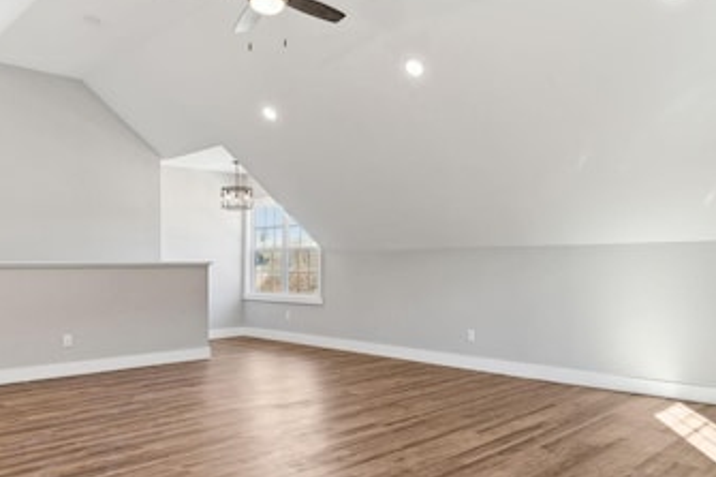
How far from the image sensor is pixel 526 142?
5118 millimetres

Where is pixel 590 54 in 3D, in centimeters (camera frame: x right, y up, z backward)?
(156, 122, -421)

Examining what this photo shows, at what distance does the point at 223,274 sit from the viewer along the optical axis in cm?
956

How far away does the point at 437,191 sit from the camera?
6.21 metres

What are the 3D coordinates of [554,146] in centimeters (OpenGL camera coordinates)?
(158, 73, -503)

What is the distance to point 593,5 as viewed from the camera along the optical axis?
3.93m

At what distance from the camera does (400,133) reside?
5712 millimetres

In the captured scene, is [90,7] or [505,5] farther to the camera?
[90,7]

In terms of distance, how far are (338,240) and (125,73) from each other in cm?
321

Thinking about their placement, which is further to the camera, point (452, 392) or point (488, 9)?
point (452, 392)

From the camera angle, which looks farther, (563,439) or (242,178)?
(242,178)

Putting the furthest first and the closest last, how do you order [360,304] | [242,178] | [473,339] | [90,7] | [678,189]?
1. [242,178]
2. [360,304]
3. [473,339]
4. [90,7]
5. [678,189]

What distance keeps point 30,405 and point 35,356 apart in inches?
46.1

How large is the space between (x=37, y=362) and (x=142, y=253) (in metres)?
2.65

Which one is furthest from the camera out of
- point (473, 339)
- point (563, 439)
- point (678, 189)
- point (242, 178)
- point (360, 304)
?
point (242, 178)

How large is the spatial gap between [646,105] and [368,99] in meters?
2.27

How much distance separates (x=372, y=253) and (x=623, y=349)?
131 inches

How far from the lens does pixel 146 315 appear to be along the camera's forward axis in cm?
672

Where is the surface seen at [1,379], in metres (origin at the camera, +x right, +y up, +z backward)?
(-3.29, -1.31, -5.62)

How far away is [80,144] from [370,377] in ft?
15.5

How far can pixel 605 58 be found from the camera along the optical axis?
4186 millimetres

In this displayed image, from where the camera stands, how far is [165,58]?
260 inches

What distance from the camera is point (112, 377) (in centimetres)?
602
